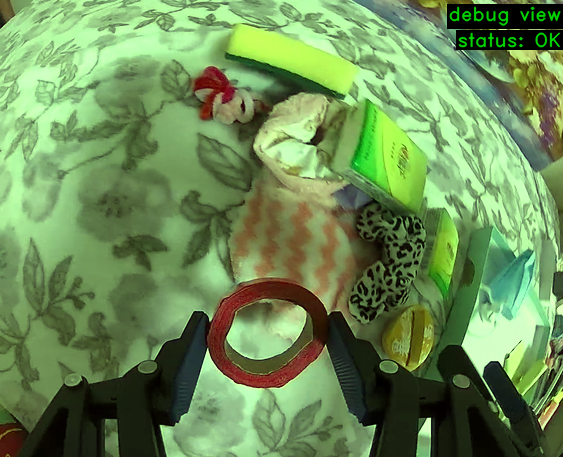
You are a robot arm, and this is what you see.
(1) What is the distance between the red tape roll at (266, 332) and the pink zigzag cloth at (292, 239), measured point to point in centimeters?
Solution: 6.3
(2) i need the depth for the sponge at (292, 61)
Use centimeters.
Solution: 15.2
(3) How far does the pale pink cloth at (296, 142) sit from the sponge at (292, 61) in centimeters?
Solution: 6.7
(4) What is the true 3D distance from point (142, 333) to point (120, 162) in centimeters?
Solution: 11.9
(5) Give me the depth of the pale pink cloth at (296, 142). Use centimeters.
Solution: 14.1
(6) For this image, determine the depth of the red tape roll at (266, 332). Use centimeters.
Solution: 15.7
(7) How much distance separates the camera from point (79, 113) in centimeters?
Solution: 15.4
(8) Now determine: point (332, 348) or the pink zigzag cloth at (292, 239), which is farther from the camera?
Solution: pink zigzag cloth at (292, 239)
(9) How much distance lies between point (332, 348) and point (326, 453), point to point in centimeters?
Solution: 12.7
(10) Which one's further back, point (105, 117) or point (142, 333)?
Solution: point (105, 117)
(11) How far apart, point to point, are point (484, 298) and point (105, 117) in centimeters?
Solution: 39.5
